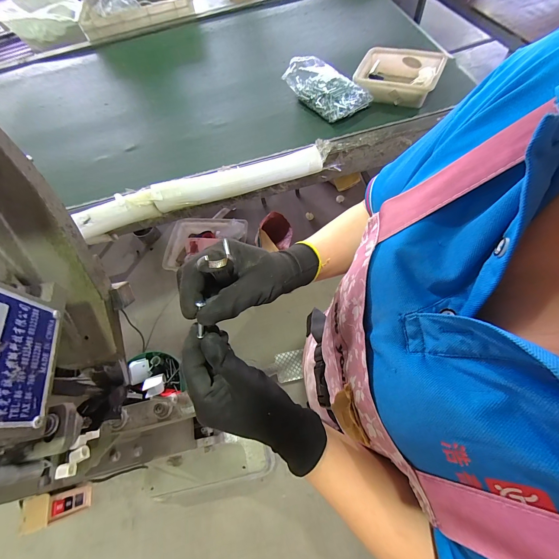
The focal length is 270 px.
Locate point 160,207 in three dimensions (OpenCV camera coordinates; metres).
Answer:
(-0.341, -0.207, 0.778)

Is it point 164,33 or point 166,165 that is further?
point 164,33

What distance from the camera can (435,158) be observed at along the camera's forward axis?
0.23 meters

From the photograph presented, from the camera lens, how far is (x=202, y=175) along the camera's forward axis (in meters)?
0.79

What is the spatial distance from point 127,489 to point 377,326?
5.050 ft

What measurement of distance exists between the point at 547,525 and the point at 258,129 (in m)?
1.00

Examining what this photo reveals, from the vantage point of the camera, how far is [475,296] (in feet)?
0.54

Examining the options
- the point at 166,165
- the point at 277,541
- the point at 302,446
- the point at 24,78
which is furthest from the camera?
the point at 24,78

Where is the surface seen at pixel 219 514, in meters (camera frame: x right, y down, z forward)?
(-0.251, 0.983, 1.135)

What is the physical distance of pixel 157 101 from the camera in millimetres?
1054

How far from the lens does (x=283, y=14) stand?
1.25 metres

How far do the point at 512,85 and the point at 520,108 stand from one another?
0.069 feet

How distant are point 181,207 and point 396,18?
113.8 cm

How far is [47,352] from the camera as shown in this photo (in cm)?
16.6

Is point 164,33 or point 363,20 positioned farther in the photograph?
point 164,33

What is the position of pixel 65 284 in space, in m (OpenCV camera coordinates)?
(-0.168, 0.004, 0.212)

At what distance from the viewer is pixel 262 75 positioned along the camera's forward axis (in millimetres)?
1051

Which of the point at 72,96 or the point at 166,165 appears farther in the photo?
the point at 72,96

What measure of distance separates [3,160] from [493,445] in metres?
0.32

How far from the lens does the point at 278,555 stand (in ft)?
3.47

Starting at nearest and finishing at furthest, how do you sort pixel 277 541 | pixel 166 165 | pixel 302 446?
pixel 302 446 < pixel 166 165 < pixel 277 541

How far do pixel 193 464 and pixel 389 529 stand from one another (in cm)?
120.1

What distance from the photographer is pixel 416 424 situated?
0.543ft
